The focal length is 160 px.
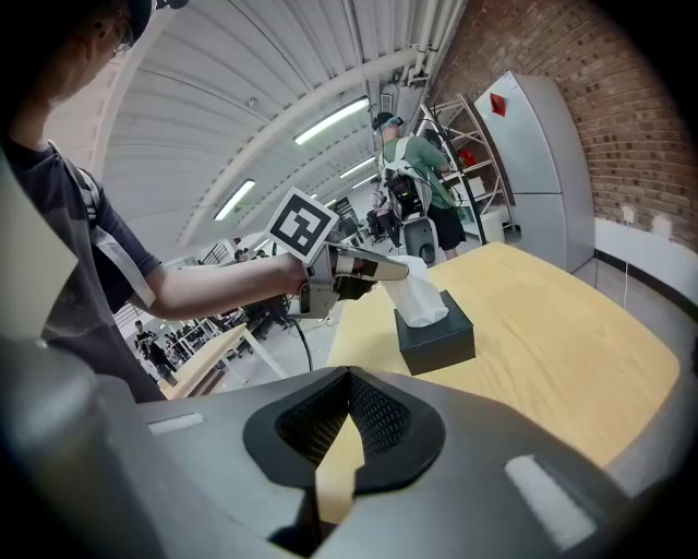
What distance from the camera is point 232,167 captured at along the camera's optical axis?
2007mm

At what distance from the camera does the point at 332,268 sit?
7.85 inches

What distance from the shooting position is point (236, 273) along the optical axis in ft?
0.669

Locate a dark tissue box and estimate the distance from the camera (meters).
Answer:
[436, 341], 0.216 meters

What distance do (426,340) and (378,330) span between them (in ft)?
0.651

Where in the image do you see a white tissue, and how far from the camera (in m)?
(419, 296), 0.235 m

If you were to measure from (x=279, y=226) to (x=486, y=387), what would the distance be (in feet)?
1.119

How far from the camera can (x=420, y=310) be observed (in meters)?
0.241

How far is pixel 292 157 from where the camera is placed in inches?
114.32

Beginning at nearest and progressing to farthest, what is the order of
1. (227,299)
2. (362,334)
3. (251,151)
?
(227,299)
(362,334)
(251,151)

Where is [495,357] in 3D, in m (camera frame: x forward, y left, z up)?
(0.196, -0.231, -0.114)

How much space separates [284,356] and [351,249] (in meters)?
2.401

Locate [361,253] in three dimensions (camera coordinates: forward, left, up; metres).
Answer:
(0.199, -0.015, 0.038)

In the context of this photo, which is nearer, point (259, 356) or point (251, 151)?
point (251, 151)

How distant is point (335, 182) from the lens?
5106mm

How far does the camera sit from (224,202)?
2790mm

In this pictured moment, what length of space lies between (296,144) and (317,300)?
12.073ft

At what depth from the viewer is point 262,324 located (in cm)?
372.9

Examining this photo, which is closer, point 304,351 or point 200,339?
point 304,351
